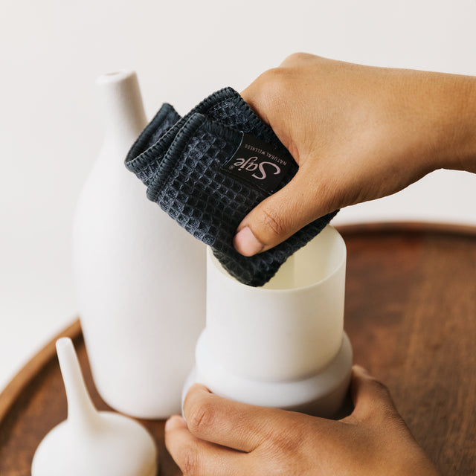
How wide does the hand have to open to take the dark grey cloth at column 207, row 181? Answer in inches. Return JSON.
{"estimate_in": 3.1}
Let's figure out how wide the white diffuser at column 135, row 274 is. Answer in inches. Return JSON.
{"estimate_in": 3.4}
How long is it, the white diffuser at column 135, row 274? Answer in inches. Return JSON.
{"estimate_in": 9.2}
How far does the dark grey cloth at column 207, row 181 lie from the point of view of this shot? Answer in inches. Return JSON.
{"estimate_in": 21.3}
